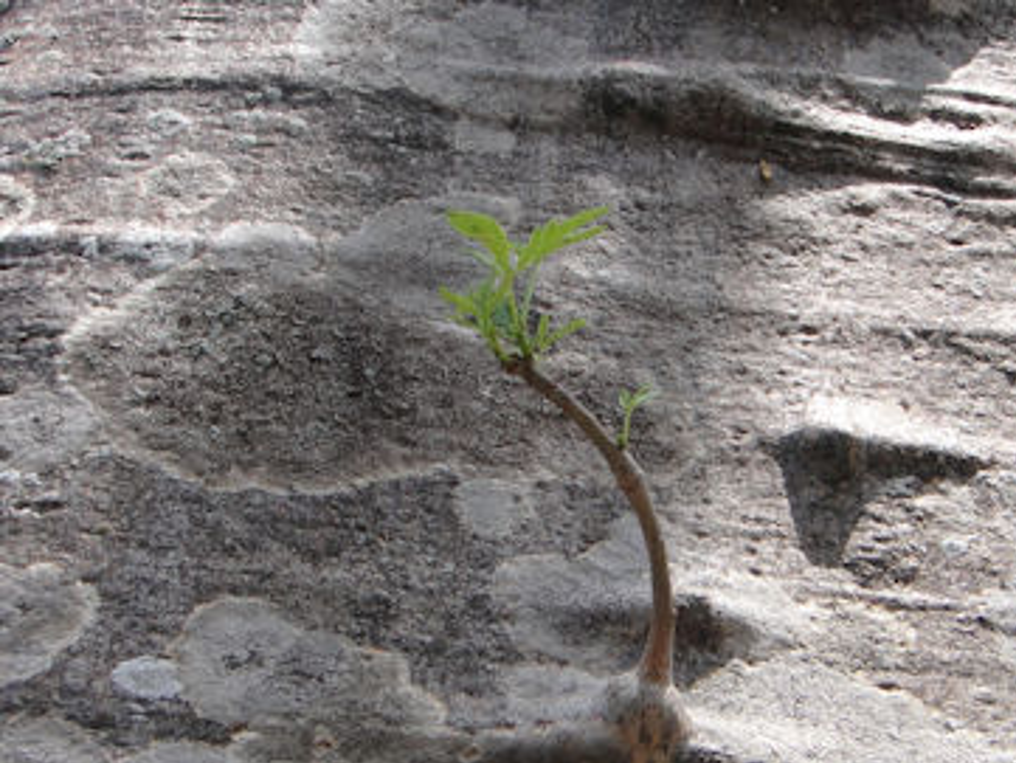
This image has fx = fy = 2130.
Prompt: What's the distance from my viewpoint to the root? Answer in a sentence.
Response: That's 18.1 inches.

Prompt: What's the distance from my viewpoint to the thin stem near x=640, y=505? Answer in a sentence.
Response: That's 17.2 inches.

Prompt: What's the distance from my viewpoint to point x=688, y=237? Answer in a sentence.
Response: That's 22.6 inches.

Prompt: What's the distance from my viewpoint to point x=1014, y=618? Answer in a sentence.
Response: That's 19.9 inches.

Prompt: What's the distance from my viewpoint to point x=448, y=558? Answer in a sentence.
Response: That's 19.5 inches.

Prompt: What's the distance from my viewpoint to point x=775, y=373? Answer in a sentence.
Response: That's 21.6 inches.

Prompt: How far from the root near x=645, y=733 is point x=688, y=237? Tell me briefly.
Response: 6.6 inches

